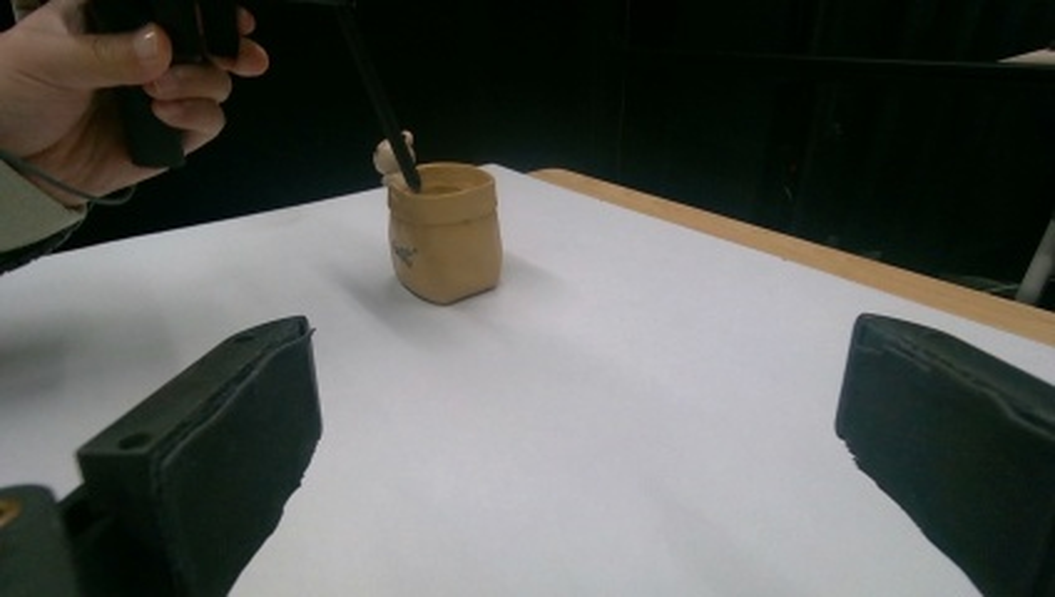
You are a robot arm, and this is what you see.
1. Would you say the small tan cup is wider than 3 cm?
Yes.
